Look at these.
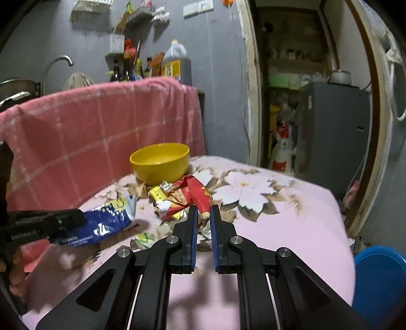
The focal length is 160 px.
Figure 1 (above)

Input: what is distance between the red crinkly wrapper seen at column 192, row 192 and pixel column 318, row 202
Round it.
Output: 0.22 metres
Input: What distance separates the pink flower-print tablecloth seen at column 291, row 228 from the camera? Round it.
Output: 0.17 metres
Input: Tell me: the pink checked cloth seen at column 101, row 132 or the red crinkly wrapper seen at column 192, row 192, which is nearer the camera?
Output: the red crinkly wrapper
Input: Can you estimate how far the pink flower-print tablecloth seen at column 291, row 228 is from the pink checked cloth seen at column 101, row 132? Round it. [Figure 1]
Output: 0.39 metres
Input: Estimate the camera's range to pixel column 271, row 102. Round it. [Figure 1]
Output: 1.37 metres
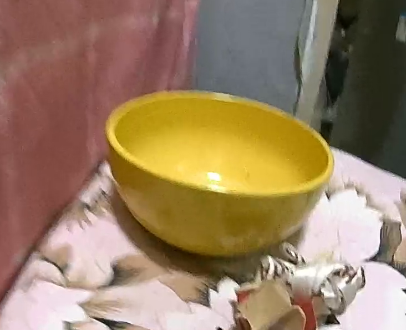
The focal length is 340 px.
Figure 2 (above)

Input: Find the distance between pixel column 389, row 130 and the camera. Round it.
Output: 0.97 metres
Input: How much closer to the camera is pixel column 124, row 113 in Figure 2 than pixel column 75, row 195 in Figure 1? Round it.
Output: 0.04 metres
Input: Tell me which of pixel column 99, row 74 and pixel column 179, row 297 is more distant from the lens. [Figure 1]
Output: pixel column 99, row 74
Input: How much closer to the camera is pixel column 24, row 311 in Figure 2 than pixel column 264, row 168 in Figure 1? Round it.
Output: 1.37 metres
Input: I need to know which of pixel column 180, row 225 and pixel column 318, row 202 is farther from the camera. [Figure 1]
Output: pixel column 318, row 202
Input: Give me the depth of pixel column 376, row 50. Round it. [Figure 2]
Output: 1.08 metres
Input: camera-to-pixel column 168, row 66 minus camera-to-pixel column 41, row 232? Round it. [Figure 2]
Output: 0.20 metres
